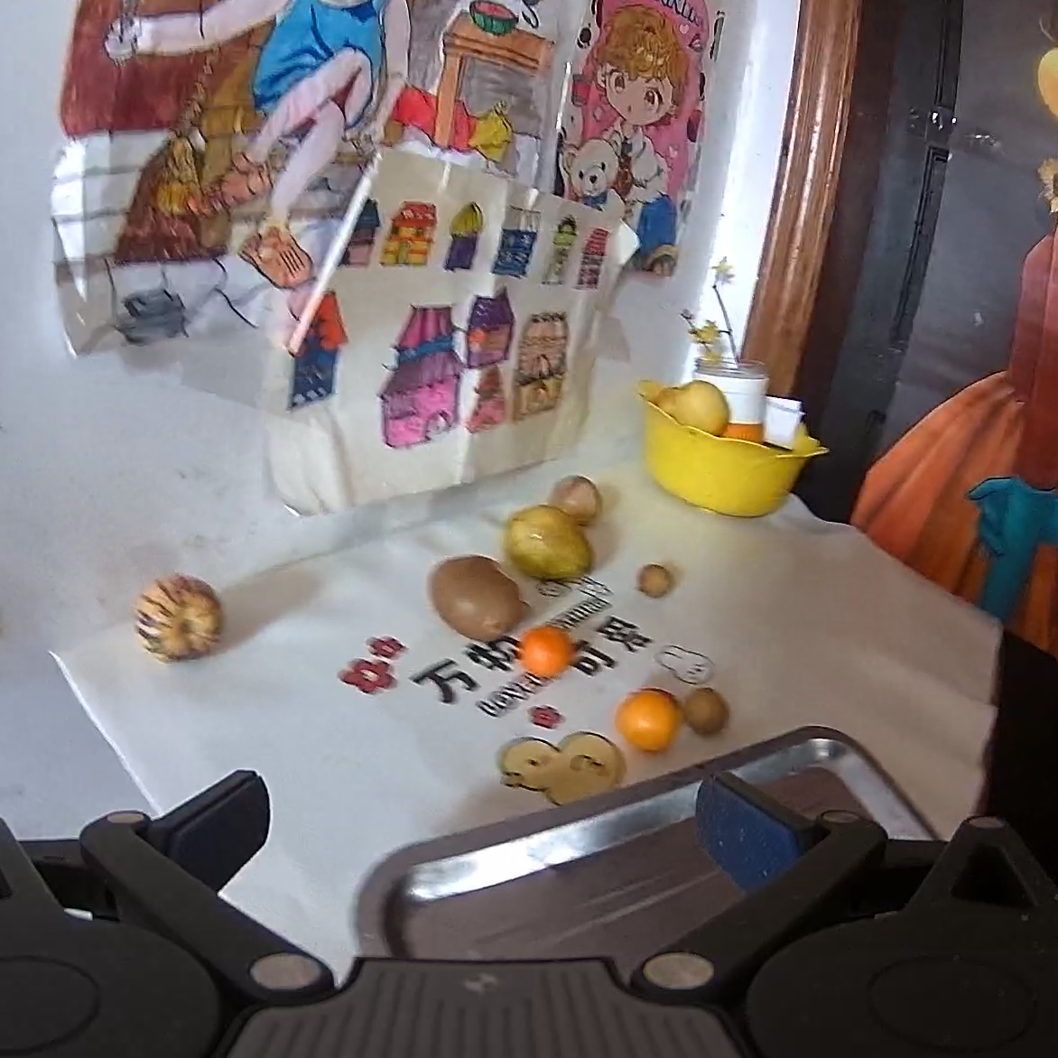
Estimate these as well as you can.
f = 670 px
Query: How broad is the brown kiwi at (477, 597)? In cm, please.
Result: 6.2
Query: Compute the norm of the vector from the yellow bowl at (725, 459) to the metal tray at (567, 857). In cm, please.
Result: 47.5
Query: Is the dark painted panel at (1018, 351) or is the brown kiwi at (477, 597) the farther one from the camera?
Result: dark painted panel
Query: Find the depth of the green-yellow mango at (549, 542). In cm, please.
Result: 49.5
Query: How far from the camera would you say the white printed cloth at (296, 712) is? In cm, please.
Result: 35.8
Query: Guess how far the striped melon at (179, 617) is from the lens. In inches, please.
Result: 13.7
